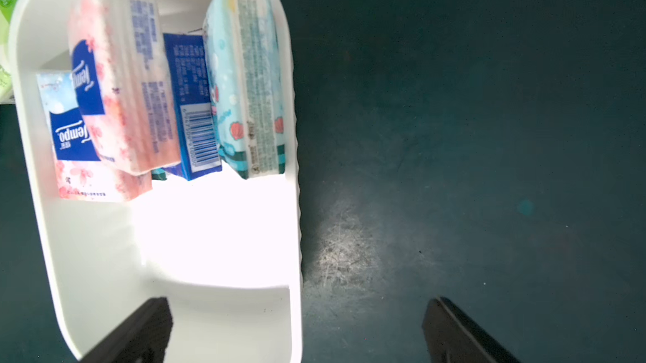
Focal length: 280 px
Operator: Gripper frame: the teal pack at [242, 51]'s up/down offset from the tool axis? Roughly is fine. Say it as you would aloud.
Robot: Up: seventy-three millimetres.
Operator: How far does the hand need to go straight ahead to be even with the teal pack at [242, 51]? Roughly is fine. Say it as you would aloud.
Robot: Sixty-four millimetres.
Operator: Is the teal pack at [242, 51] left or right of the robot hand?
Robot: Left.
